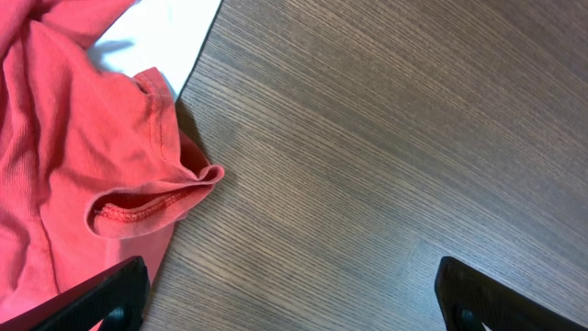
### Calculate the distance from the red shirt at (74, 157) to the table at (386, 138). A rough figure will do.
Approx. 20cm.

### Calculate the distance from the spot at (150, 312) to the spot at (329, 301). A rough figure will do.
Approx. 13cm.

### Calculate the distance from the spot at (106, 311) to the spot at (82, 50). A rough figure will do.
Approx. 15cm.

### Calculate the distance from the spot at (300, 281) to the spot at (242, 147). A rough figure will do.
Approx. 11cm.

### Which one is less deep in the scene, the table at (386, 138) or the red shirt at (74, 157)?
The red shirt.

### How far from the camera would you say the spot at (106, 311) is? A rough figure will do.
Approx. 8cm.

